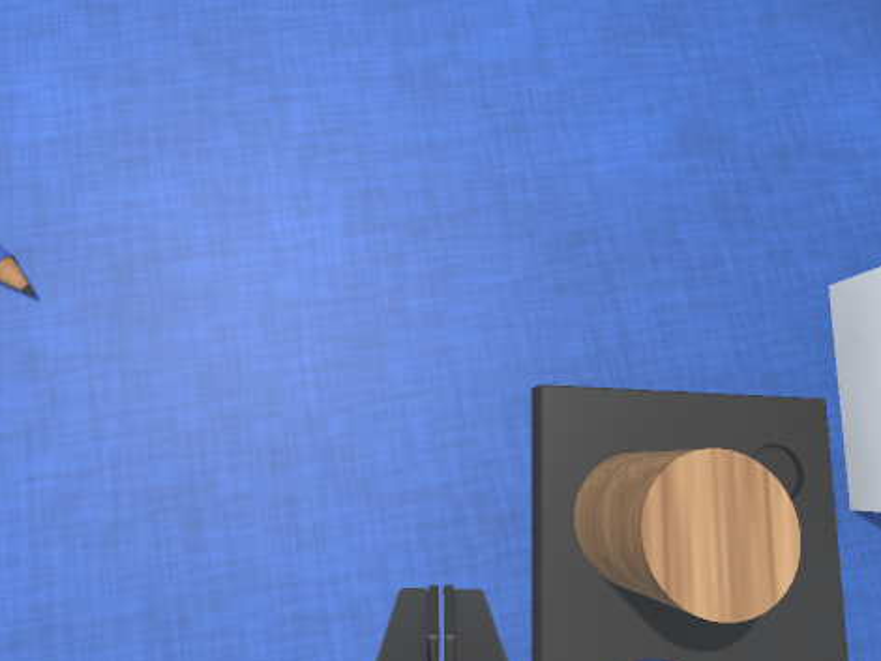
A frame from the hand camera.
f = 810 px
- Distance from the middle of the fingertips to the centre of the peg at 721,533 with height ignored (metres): 0.071 meters
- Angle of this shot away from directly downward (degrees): 12 deg
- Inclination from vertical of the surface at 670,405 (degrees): 90 deg
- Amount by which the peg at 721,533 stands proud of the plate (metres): 0.052 meters
